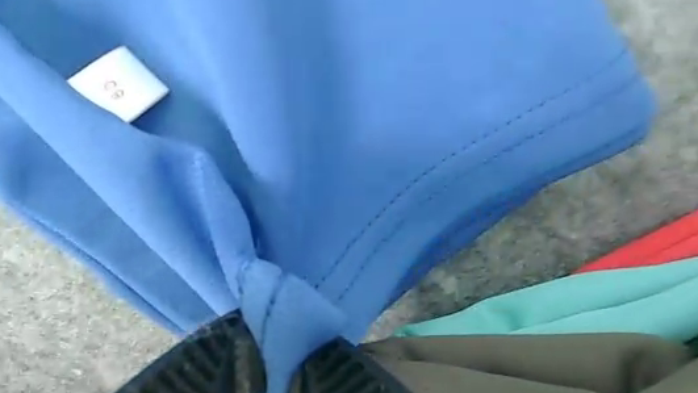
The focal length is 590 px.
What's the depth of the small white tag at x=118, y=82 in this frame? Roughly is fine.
Looks like 0.14 m.
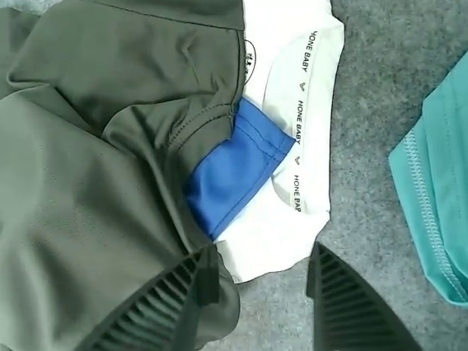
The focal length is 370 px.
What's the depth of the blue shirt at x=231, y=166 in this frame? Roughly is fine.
Looks like 0.24 m.
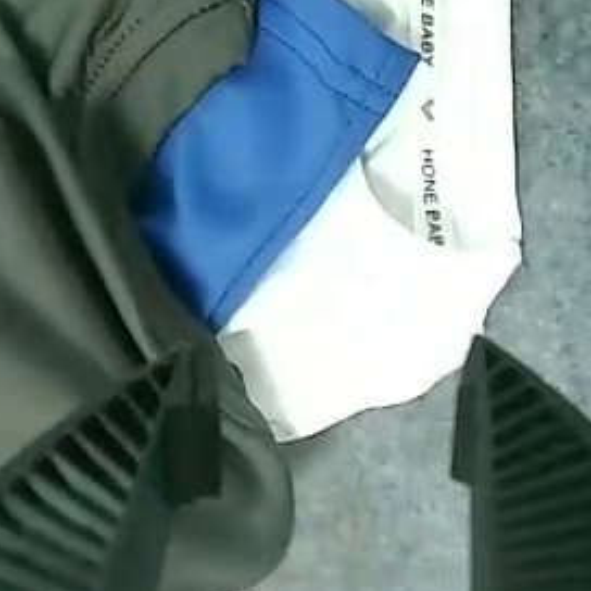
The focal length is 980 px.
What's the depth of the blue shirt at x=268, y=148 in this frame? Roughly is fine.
Looks like 0.24 m.
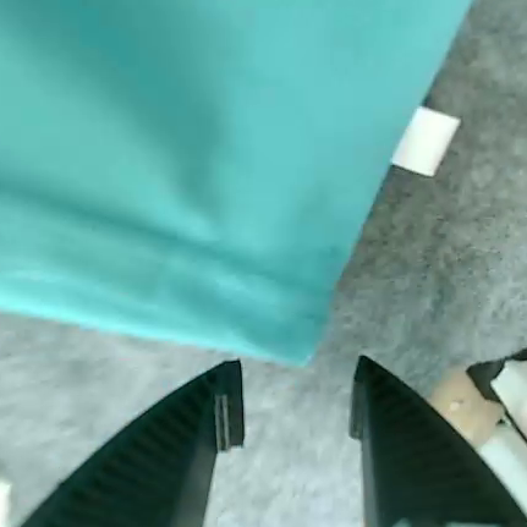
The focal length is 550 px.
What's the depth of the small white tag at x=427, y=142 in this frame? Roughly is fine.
Looks like 0.13 m.
